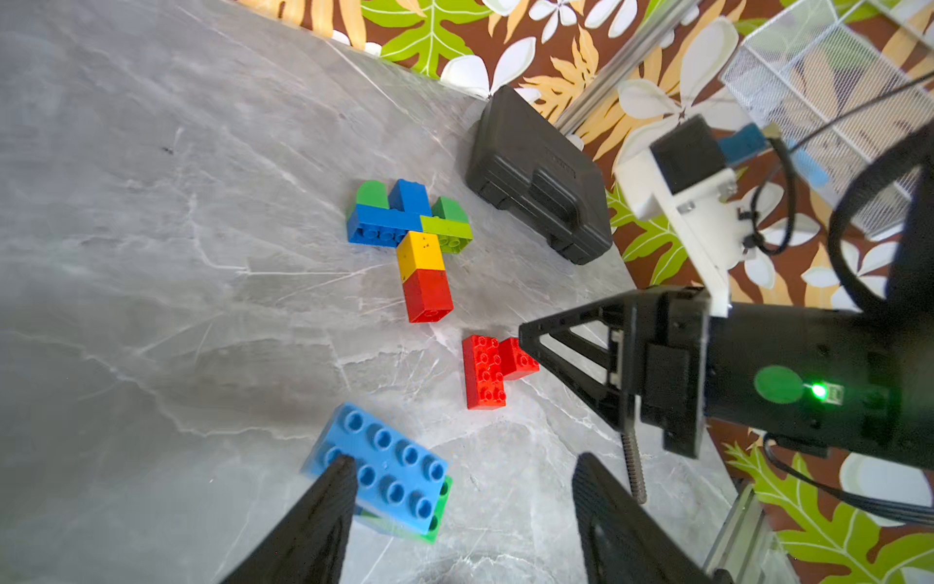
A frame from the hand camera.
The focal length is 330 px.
Can you tell me which way the gripper should slide sideways to avoid the light-blue brick at pixel (384,469)?
=> Right
Which direction, right or left, takes the gripper farther from the flat lego fork at pixel (412,243)?
=> Right
If someone dragged the light-blue brick at pixel (384,469) to the flat lego fork at pixel (412,243), would that drag bring the object closer to the camera or farther from it?
=> Farther
